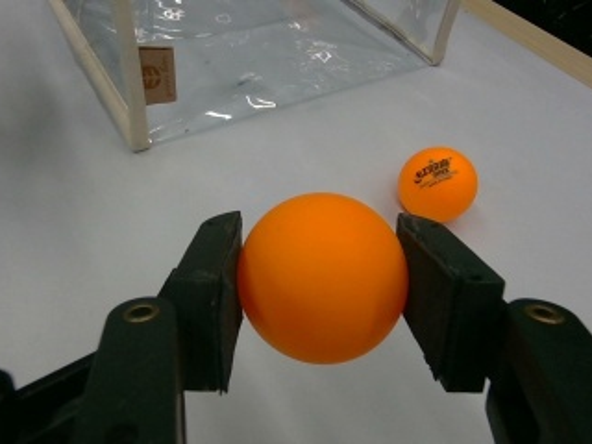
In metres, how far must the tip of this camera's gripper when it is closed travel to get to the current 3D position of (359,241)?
0.04

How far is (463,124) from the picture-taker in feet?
0.93

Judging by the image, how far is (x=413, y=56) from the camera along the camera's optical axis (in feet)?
1.09

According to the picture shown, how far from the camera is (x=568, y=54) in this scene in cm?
40.8

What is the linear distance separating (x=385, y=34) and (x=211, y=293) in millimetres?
349

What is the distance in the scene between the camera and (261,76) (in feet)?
0.96

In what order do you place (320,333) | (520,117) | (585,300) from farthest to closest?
(520,117) > (585,300) > (320,333)

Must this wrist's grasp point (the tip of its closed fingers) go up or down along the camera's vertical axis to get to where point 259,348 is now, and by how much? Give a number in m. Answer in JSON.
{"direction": "down", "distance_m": 0.048}

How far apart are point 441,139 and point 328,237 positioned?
22.6 cm

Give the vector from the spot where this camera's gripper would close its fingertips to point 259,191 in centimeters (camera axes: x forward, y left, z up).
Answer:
(11.2, 2.6, 2.3)

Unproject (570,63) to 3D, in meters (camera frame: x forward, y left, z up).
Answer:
(0.395, -0.267, 0.154)

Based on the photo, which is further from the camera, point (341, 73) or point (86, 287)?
point (341, 73)

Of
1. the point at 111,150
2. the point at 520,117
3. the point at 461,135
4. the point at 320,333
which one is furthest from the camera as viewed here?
the point at 520,117

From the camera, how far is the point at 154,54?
0.20m

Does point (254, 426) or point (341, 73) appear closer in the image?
point (254, 426)

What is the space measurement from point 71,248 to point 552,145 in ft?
1.00

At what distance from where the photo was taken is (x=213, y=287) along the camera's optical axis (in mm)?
61

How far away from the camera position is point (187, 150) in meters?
0.24

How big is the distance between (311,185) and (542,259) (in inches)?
5.14

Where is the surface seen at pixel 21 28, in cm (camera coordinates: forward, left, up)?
(29.8, 20.9, 14.7)

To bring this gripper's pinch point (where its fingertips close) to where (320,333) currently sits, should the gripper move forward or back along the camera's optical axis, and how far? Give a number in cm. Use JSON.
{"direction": "back", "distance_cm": 4.2}

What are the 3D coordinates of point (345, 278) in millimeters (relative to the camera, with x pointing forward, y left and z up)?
(69, -8, -10)

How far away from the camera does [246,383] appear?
162 millimetres

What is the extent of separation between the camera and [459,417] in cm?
16.3

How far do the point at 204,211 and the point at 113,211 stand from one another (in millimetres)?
46

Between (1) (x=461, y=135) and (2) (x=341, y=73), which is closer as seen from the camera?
(1) (x=461, y=135)

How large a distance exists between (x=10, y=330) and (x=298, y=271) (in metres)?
0.16
